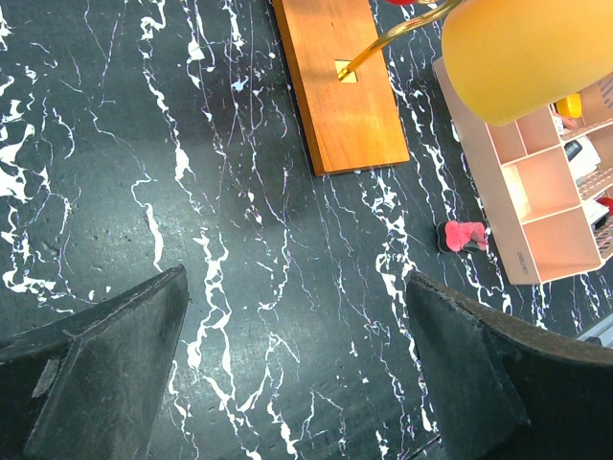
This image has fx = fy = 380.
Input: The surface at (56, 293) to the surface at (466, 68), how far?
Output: ~31 centimeters
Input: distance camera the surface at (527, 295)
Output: ~53 centimeters
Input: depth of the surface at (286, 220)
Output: ~36 centimeters
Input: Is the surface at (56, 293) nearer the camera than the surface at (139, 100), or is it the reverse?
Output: The surface at (56, 293)
